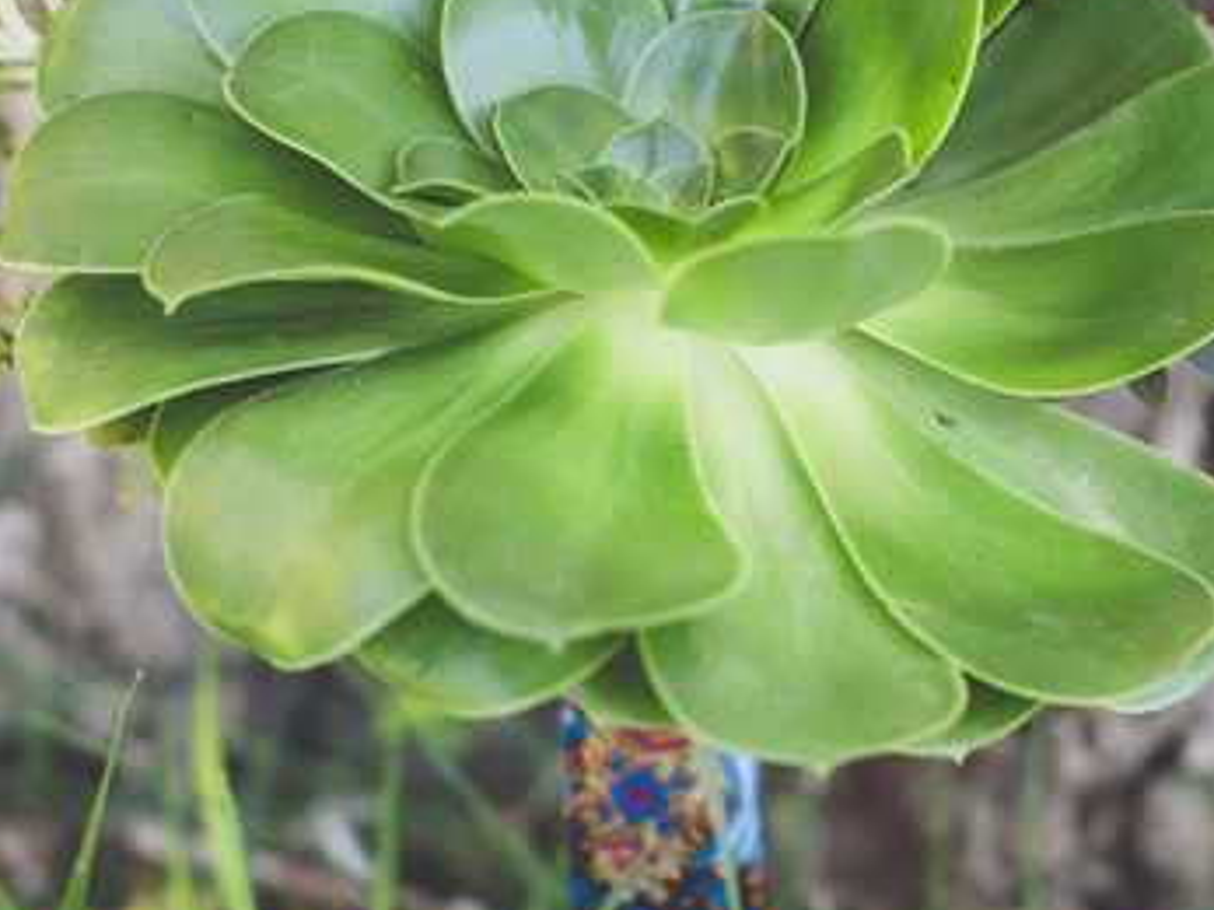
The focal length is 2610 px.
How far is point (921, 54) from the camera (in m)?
0.369
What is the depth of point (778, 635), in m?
0.355
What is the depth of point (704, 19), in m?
0.384
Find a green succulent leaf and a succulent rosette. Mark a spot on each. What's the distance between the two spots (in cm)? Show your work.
Green succulent leaf: pixel (201, 341), depth ≈ 37.3 cm
Succulent rosette: pixel (666, 225), depth ≈ 36.9 cm
Offset in the image plane ≈ 6.8 cm
Depth offset = 37.3 - 36.9 = 0.4 cm
Total distance = √(offset in the image plane² + depth offset²) = √(6.8² + 0.4²) = 6.8 cm
